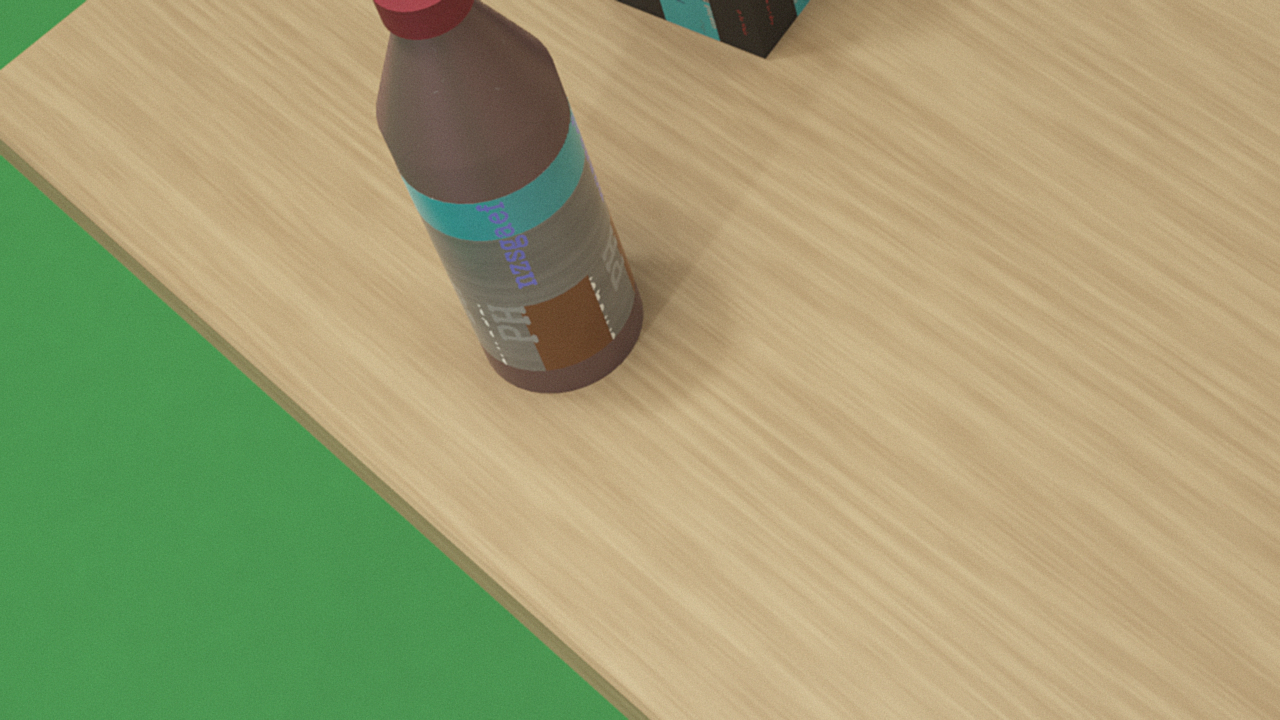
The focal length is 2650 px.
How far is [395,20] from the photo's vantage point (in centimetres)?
79.0

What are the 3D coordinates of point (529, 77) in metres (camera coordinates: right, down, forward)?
(-0.034, -0.088, 0.823)

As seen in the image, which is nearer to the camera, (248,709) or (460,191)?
(460,191)

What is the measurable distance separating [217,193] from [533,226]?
0.207 m

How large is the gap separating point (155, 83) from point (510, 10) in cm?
14.6

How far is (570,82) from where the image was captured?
1.008 m

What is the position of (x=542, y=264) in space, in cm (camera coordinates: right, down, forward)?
(-3.2, -3.1, 86.9)

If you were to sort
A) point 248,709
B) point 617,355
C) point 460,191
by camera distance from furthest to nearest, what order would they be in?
point 248,709, point 617,355, point 460,191

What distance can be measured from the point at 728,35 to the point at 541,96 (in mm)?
185

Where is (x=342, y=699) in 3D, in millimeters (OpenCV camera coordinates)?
(-221, 253, 1970)

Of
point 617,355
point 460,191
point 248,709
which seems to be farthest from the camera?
point 248,709

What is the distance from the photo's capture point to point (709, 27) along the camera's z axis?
99.9 cm

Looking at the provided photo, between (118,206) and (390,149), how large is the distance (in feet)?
0.727

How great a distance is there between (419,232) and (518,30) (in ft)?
0.557

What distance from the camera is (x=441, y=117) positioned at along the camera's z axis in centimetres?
81.4

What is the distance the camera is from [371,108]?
102.2 cm

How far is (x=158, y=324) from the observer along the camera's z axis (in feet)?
7.237

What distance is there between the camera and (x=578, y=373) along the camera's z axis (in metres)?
0.922

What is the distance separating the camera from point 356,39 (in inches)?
41.10

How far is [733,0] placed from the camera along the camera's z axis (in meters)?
0.972

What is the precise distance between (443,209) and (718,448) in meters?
0.132
